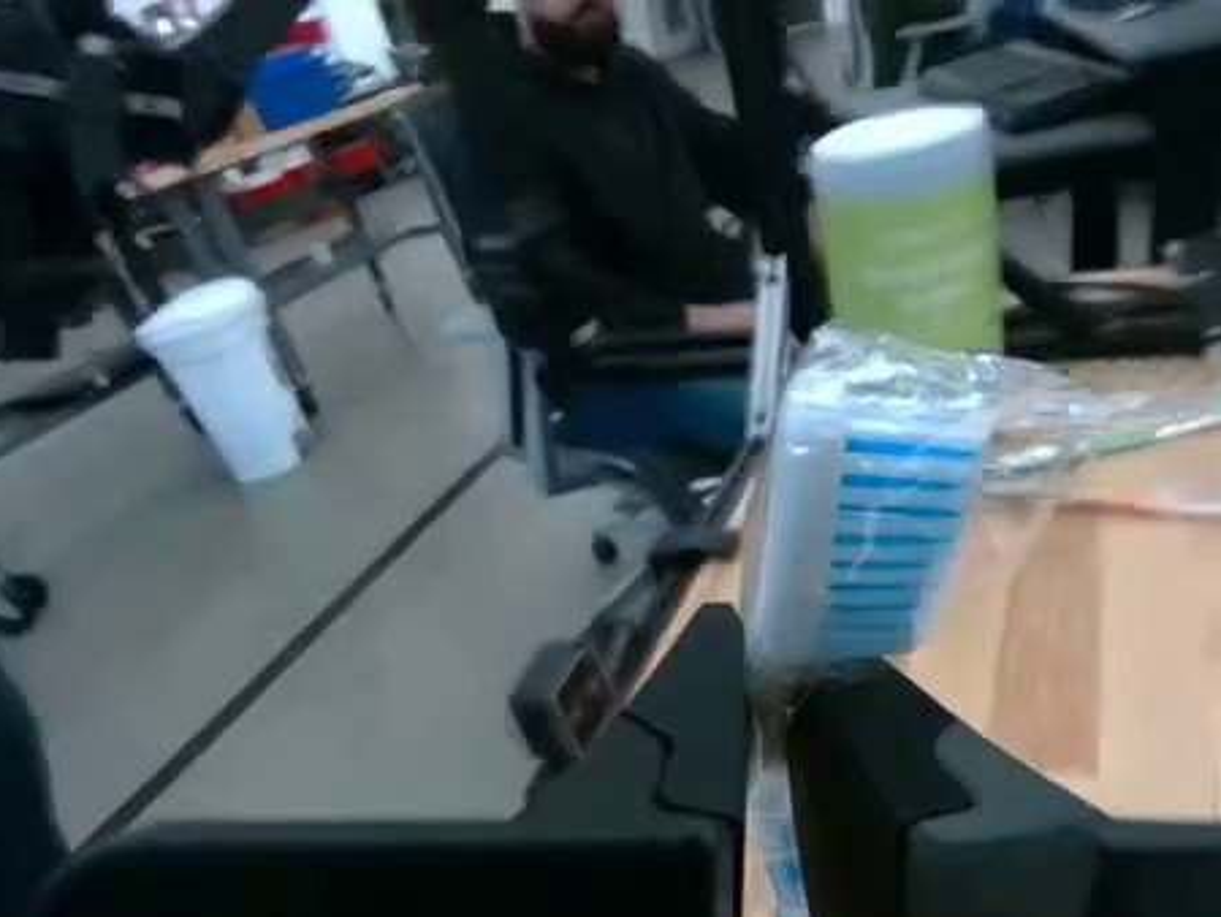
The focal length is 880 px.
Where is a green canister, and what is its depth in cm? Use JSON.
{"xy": [904, 166], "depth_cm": 50.8}
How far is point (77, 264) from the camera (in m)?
0.532
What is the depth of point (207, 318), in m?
2.793
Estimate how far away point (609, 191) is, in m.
1.326
